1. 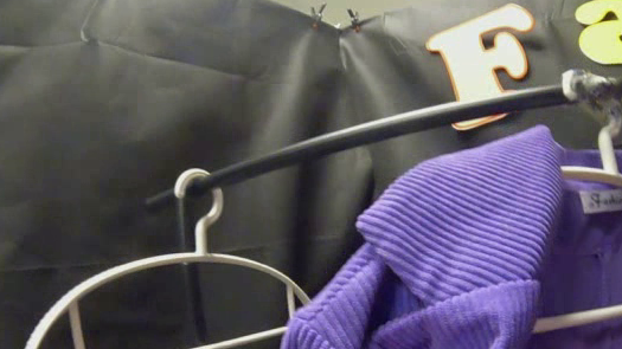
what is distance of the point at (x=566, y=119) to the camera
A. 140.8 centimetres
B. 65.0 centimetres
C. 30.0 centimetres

B.

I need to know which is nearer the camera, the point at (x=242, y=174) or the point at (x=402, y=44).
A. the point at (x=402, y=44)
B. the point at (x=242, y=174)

B.

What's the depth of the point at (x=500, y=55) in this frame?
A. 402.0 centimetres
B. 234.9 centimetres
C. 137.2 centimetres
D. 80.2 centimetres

D.

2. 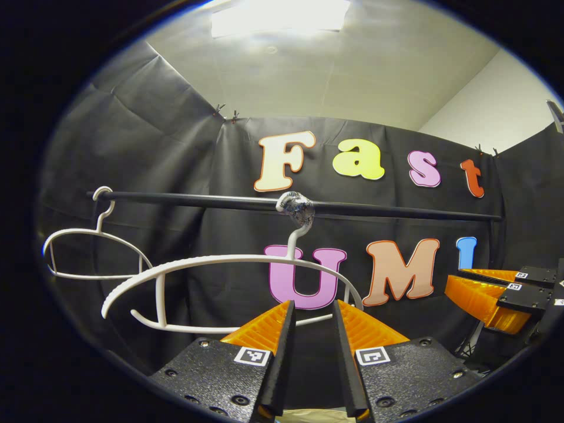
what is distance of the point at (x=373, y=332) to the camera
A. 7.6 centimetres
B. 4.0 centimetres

A.

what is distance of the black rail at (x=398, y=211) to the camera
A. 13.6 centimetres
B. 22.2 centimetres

B.

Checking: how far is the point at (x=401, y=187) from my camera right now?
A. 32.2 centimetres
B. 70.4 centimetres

B.

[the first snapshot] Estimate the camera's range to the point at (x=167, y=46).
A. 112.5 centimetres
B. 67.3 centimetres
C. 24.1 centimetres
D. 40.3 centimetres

B.

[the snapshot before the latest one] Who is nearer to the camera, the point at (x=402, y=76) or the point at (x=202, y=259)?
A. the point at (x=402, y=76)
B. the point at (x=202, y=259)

B.

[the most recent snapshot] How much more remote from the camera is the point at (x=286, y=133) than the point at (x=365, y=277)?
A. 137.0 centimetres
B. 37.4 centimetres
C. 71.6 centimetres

B.

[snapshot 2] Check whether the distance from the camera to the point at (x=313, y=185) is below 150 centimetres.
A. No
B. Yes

B.

